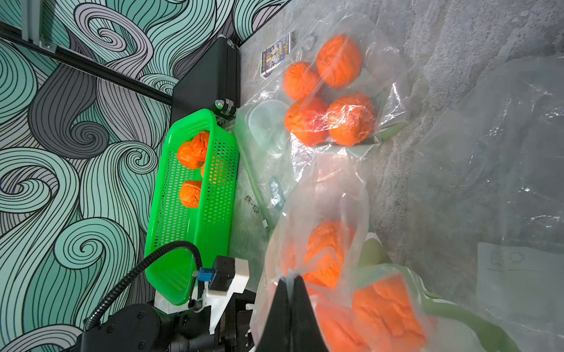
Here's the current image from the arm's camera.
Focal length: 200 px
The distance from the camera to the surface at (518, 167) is 18.9 cm.
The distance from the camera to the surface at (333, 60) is 28.1 cm.
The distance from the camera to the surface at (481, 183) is 20.4 cm.
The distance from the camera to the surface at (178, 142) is 57.3 cm.
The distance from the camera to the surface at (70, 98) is 59.1 cm.
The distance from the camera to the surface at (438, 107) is 23.7 cm.
